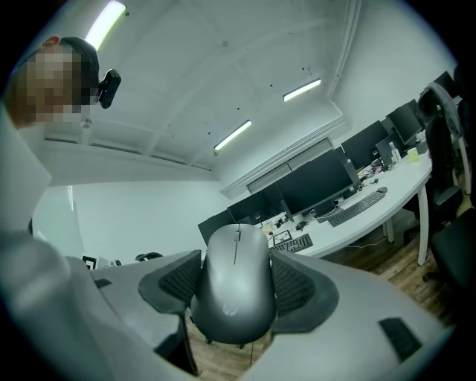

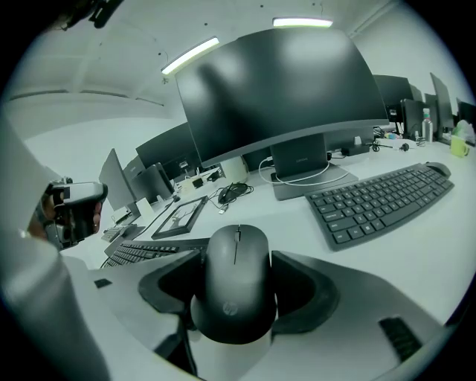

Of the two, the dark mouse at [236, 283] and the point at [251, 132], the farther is the point at [251, 132].
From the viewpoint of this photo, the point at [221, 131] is 25 centimeters away.
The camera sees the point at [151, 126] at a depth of 216 centimeters.
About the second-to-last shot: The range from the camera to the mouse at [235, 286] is 7 centimeters.
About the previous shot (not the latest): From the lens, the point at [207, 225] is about 126 centimeters away.
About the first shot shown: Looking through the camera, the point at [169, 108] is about 178 centimeters away.
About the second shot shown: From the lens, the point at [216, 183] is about 60 centimeters away.
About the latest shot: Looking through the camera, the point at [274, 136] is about 22 centimeters away.
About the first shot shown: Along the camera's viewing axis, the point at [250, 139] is 391 centimeters out.
